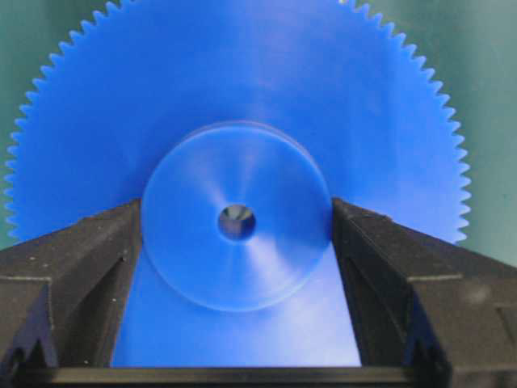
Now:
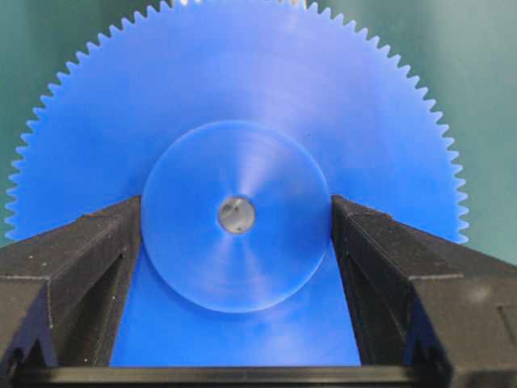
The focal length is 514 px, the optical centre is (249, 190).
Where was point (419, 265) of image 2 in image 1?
on the gripper
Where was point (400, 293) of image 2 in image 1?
on the gripper
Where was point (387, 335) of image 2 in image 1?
on the gripper
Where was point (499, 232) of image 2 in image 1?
hidden
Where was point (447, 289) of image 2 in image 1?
on the gripper
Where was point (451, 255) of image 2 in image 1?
on the gripper
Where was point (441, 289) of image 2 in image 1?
on the gripper
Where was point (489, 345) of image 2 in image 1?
on the gripper
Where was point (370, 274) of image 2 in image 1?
on the gripper
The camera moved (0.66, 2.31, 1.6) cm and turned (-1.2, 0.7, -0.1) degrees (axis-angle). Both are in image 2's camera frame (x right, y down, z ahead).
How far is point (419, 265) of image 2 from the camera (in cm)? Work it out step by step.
In image 1: it moves with the camera, so can't triangulate
Depth by eye ≈ 10.3 cm
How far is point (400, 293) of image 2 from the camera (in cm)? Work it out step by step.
In image 1: it moves with the camera, so can't triangulate
Depth by eye ≈ 10.5 cm
